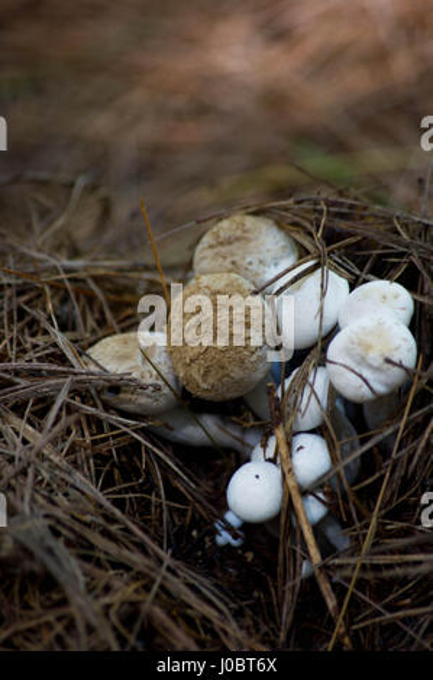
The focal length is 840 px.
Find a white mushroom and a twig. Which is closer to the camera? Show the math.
White mushroom: at (162, 394), depth ≈ 28.0 cm
Twig: at (304, 518), depth ≈ 25.1 cm
Compare the depths: 25.1 < 28.0
Answer: twig
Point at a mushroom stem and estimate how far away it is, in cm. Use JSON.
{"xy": [206, 431], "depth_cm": 27.9}
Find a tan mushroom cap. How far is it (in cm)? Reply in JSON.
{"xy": [213, 355], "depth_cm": 26.2}
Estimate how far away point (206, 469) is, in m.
0.298
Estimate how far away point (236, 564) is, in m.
0.269
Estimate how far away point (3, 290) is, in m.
0.325
